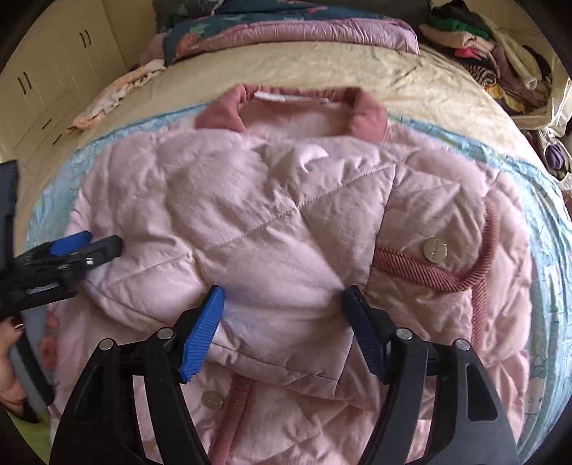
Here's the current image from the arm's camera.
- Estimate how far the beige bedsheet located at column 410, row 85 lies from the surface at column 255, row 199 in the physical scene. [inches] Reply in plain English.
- A string stretched from the surface at column 255, row 199 to the beige bedsheet located at column 410, row 85 would measure 20.3 in.
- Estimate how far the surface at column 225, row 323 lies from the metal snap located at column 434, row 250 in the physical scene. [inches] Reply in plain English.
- A string stretched from the metal snap located at column 434, row 250 to the surface at column 225, row 323 would measure 4.5 in.
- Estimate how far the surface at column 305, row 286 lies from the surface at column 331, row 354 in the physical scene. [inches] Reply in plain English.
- A string stretched from the surface at column 331, row 354 to the surface at column 305, row 286 would measure 1.5 in.
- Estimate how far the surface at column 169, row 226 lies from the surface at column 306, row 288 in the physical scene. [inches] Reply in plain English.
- A string stretched from the surface at column 306, row 288 to the surface at column 169, row 226 would measure 3.3 in.
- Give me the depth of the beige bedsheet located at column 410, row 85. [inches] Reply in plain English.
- The image puts the beige bedsheet located at column 410, row 85 at a depth of 14.3 in.
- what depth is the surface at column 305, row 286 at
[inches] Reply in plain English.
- The surface at column 305, row 286 lies at roughly 4.1 in from the camera.
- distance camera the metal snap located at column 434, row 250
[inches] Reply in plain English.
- The distance from the camera to the metal snap located at column 434, row 250 comes out to 3.8 in.
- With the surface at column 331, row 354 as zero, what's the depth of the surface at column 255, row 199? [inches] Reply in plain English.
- The distance from the camera to the surface at column 255, row 199 minus the distance to the surface at column 331, row 354 comes out to 0.9 in.
